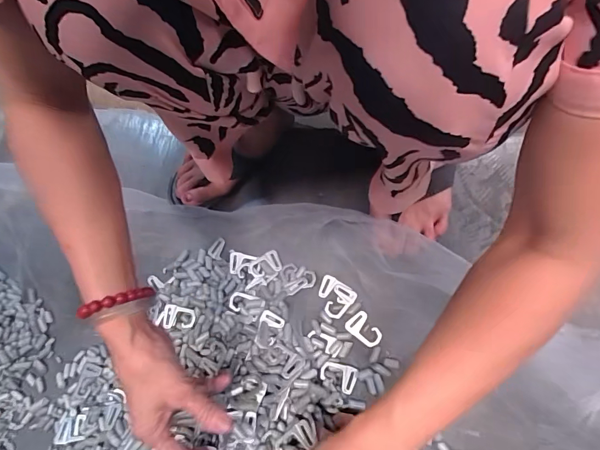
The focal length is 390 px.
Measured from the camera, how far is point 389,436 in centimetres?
30.1

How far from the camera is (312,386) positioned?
44.1 cm

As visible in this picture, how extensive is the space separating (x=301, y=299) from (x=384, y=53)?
0.381 meters

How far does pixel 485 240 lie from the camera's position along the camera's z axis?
519 millimetres

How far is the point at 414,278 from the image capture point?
1.600 ft

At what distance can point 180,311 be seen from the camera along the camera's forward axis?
0.495 metres

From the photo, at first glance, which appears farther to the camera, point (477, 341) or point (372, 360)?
point (372, 360)

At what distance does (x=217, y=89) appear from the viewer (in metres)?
0.275

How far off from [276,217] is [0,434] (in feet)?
1.446

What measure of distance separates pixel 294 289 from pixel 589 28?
1.281ft

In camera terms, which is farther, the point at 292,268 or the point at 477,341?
the point at 292,268

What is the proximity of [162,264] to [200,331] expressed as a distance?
4.65 inches

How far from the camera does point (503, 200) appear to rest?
21.11 inches

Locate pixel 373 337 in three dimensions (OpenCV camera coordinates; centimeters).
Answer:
(8.7, 13.5, 47.9)

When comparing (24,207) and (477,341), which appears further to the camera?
(24,207)

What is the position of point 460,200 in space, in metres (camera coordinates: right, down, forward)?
(0.215, -0.033, 0.539)

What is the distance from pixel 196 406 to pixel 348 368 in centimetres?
20.1

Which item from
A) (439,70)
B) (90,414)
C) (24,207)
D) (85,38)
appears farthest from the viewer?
(24,207)

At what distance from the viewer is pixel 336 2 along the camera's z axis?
168 mm

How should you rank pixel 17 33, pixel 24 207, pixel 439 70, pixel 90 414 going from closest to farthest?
1. pixel 439 70
2. pixel 17 33
3. pixel 90 414
4. pixel 24 207

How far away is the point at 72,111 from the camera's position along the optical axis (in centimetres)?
32.6

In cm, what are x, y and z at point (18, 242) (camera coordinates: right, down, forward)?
(-39.6, 2.5, 53.8)

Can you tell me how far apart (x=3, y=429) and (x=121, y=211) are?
1.199 ft
